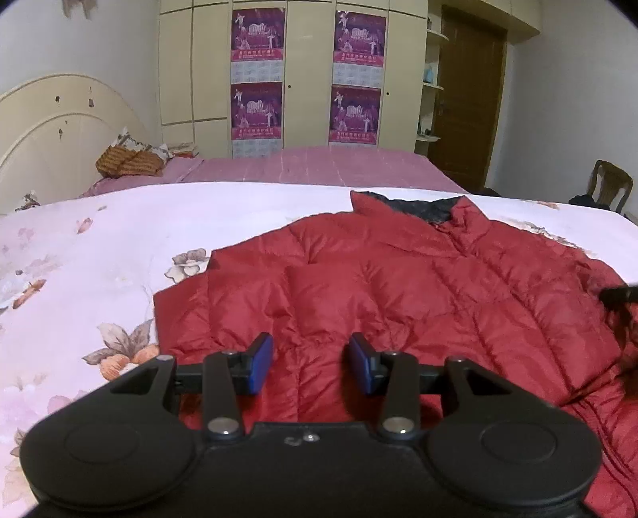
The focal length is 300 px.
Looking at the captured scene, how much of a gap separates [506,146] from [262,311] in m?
3.48

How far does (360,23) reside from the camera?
5.216 ft

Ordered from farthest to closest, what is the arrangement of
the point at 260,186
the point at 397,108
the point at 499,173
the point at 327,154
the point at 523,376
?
the point at 499,173 → the point at 397,108 → the point at 327,154 → the point at 260,186 → the point at 523,376

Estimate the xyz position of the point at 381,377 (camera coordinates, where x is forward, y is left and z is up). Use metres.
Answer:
(0.101, -0.025, -0.038)

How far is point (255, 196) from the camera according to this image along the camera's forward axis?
1.192ft

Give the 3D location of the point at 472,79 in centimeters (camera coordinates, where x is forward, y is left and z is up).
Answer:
(219.6, -161.0, 193.4)

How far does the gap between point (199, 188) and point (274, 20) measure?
80.64 inches

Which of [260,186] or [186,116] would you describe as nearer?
[260,186]

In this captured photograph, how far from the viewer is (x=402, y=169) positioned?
1496 mm

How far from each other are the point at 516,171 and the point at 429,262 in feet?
10.57

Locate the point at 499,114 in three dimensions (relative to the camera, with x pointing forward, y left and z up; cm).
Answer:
(240.6, -201.7, 171.0)

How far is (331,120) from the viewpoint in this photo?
2075 millimetres

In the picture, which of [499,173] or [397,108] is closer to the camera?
[397,108]

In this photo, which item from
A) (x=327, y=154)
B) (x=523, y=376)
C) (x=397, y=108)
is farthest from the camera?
(x=397, y=108)

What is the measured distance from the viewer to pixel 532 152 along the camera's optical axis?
84.27 inches

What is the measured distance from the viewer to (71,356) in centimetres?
14.7

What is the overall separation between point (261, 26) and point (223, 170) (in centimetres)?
122.7

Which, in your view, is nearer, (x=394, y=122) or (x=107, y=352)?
(x=107, y=352)

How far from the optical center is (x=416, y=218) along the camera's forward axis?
314 mm

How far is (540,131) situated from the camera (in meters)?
1.96

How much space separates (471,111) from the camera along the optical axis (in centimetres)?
240.7

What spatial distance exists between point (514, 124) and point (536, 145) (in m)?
0.42

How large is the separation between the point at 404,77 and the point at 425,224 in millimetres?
2227
